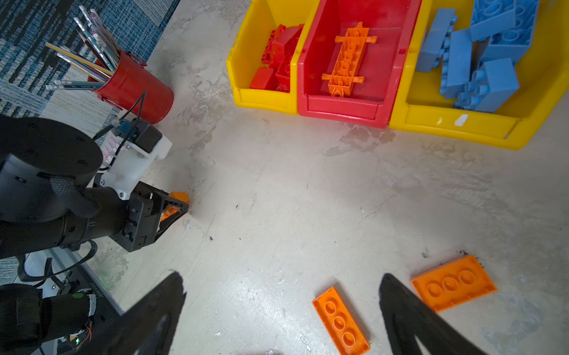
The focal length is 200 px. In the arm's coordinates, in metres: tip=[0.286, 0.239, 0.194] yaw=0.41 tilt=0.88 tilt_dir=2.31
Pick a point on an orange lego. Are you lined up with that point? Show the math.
Orange lego: at (457, 282)
Going straight down, the gripper lands at: (332, 268)
Gap right in the picture ≈ 0.123 m
Gap up in the picture ≈ -0.008 m
Picture right, in the arm's axes = (cos(yaw), sin(yaw)) = (cos(0.41), sin(0.41)) = (0.917, 0.399)
Picture up, in the arm's axes = (-sin(yaw), cos(yaw)) = (-0.399, 0.917)
Move = gap right × picture right + gap up × picture up = 0.123 × (0.917, 0.399) + (-0.008) × (-0.399, 0.917) = (0.116, 0.042) m
New position = tip + move = (0.286, 0.239) + (0.116, 0.042) = (0.402, 0.281) m
Length of the move = √(0.116² + 0.042²) = 0.123 m
Lined up (within 0.02 m)? 0.123 ≥ 0.02, so no
